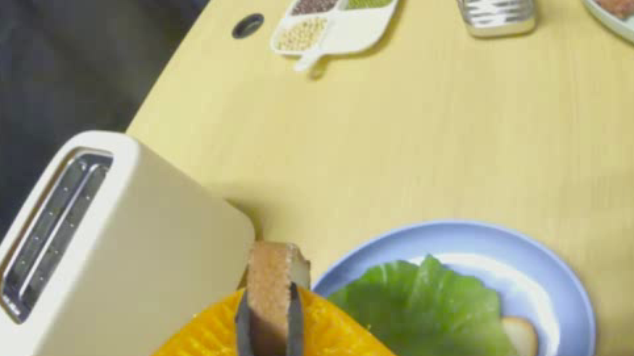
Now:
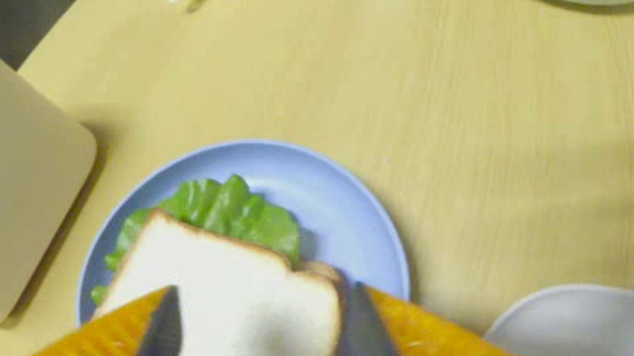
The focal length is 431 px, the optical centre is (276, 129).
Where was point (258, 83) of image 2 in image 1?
[415, 154]
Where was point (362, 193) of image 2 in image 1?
[548, 261]
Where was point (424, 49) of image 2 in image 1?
[563, 112]
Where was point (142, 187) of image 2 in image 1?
[331, 271]
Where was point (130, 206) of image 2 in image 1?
[323, 289]
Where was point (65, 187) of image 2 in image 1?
[232, 271]
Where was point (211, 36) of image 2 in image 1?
[347, 104]
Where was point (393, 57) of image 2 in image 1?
[538, 122]
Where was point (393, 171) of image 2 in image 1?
[560, 233]
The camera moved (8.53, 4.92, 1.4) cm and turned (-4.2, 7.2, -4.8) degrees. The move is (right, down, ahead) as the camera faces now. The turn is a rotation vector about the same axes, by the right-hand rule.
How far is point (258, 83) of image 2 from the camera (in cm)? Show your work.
Match in image 1: (415, 154)
Lens distortion: too large to triangulate
Depth ≈ 34.9 cm
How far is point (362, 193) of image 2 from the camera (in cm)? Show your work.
Match in image 1: (548, 261)
Lens distortion: too large to triangulate
Depth ≈ 22.8 cm
